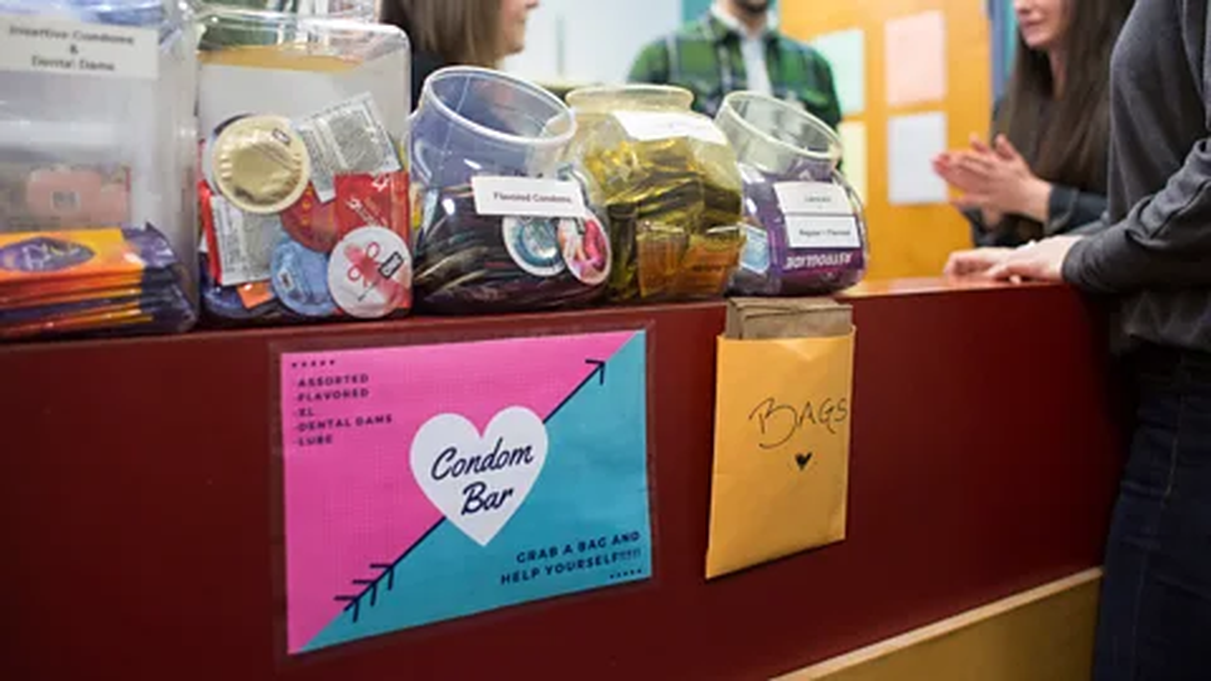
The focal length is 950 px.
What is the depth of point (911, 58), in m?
2.760
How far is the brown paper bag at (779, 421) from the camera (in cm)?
80.6
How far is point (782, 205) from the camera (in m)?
0.852
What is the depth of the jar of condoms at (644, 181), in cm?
76.7
